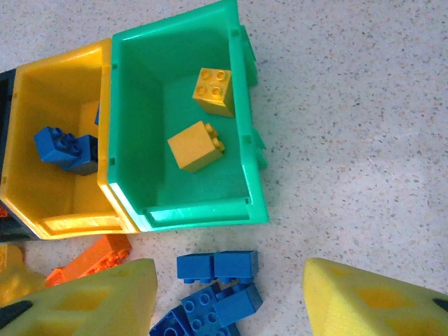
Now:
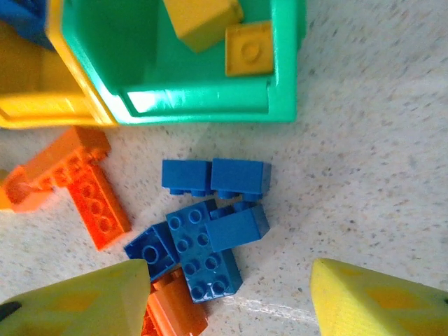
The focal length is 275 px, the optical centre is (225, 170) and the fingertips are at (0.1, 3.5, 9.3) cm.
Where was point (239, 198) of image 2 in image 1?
[236, 281]
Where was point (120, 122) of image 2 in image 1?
[143, 230]
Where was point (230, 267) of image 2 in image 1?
out of view
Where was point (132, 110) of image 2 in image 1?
[153, 222]
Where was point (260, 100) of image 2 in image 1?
[242, 211]
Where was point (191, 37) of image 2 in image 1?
[189, 166]
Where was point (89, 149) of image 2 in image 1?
[117, 252]
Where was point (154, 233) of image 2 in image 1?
[173, 316]
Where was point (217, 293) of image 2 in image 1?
out of view
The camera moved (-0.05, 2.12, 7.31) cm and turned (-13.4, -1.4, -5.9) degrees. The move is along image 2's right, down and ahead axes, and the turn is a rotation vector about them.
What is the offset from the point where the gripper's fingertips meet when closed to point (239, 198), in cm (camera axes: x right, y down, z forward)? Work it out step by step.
Match in image 1: (236, 281)
Lens distortion: small
Corrected for the turn = (236, 281) rotated by (13.4, 1.4, 5.9) degrees = (234, 212)
Disparity in y = 212 - 198 = 14 px
Pixels from centre = 212 - 170 = 42 px
Depth = (focal length * move down - pixels from centre * move ahead) / disparity = (275 * 2.12 - 42 * 7.31) / 14 = (583 - 307.02) / 14 = 275.98 / 14 = 19.7 cm
Right of the camera = (x - centre x) * depth / focal length = (239 - 225) * 19.7 / 275 = 1.0 cm
Down from the camera = (y - centre y) * depth / focal length = (198 - 170) * 19.7 / 275 = 2.0 cm
From the fingertips = (right, down, depth) - fingertips = (1.0, 2.0, 19.7) - (0.1, 3.5, 9.3) = (0.9, -1.5, 10.4) cm
Would the fingertips close on that exact spot? no
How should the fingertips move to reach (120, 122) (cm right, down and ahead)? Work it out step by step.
Match in image 1: (143, 230)
Lens distortion: small
Corrected for the turn = (143, 230) rotated by (13.4, 1.4, 5.9) degrees = (149, 157)
Disparity in y = 157 - 122 = 35 px
Pixels from centre = 157 - 170 = -13 px
Depth = (focal length * move down - pixels from centre * move ahead) / disparity = (275 * 2.12 - (-13) * 7.31) / 35 = (583 - (-95.03)) / 35 = 678.03 / 35 = 19.4 cm
Right of the camera = (x - centre x) * depth / focal length = (120 - 225) * 19.4 / 275 = -7.4 cm
Down from the camera = (y - centre y) * depth / focal length = (122 - 170) * 19.4 / 275 = -3.4 cm
From the fingertips = (right, down, depth) - fingertips = (-7.4, -3.4, 19.4) - (0.1, 3.5, 9.3) = (-7.5, -6.9, 10.1) cm
Would the fingertips close on that exact spot? no
